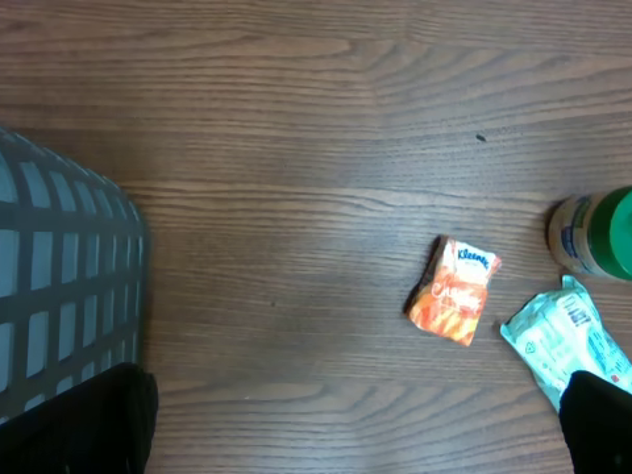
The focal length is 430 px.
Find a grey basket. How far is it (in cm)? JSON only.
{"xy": [42, 236], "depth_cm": 19.2}
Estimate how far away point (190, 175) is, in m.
0.348
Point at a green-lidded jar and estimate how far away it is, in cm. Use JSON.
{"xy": [624, 232], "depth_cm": 27.7}
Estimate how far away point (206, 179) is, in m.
0.349
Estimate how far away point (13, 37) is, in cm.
34.2
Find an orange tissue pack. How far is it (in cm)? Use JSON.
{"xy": [452, 290], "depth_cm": 32.6}
